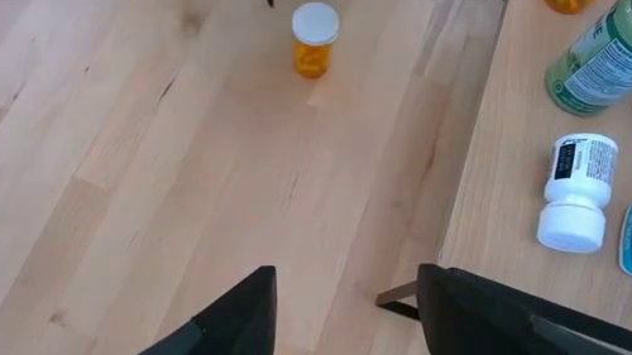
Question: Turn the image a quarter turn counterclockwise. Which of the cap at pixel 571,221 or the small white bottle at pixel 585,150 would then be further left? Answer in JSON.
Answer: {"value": "the small white bottle"}

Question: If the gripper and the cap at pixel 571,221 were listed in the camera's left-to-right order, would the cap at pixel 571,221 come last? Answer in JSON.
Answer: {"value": "yes"}

